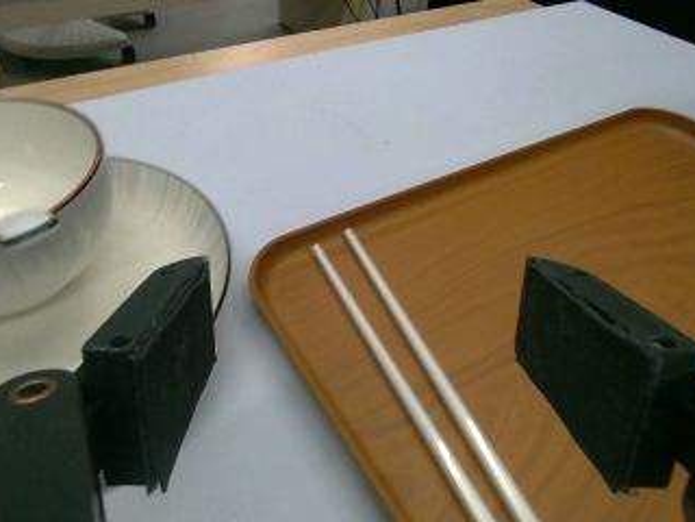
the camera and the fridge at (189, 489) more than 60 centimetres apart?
I can't spot any fridge.

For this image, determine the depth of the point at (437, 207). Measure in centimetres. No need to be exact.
30 centimetres

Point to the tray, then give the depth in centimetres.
(552, 218), 30 centimetres

